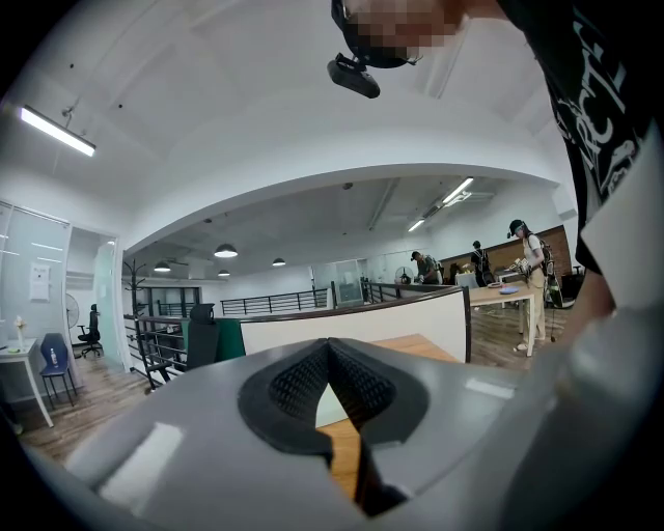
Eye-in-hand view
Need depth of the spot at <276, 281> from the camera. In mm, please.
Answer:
4927 millimetres.
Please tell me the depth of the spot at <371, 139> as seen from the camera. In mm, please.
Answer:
Close to 1208 millimetres.
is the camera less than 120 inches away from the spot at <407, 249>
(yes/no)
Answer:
no
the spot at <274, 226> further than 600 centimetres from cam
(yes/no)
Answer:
no
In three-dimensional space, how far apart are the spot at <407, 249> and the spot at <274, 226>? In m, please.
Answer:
Around 4.13 metres, point to point.
